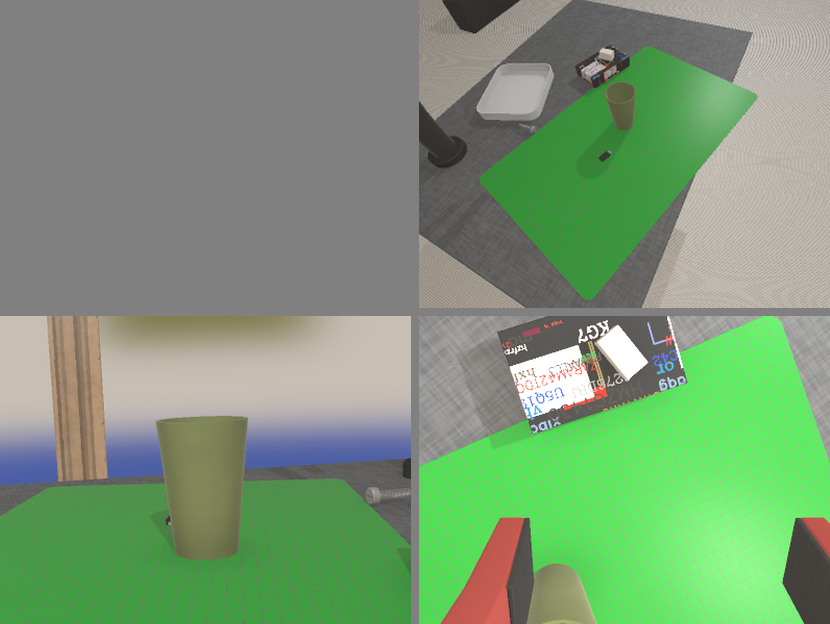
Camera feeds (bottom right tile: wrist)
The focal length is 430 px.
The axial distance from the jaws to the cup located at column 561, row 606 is 0.181 m.
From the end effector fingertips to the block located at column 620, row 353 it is 0.267 m.
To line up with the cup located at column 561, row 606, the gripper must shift left.
